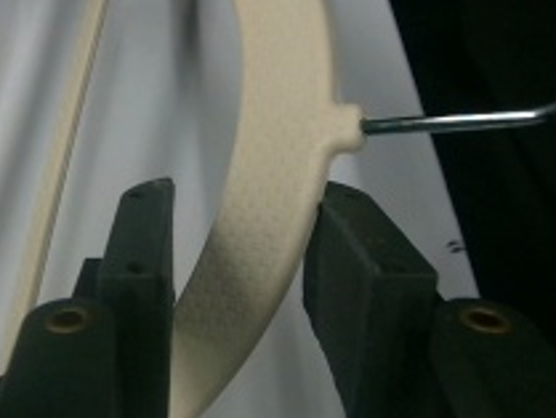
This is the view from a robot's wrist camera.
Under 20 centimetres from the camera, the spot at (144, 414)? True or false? True.
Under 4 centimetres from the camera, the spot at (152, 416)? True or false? False.
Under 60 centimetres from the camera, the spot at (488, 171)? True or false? True.
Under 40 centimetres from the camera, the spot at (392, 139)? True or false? True.
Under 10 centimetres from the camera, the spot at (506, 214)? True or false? False.
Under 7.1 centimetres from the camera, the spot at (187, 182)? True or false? False.
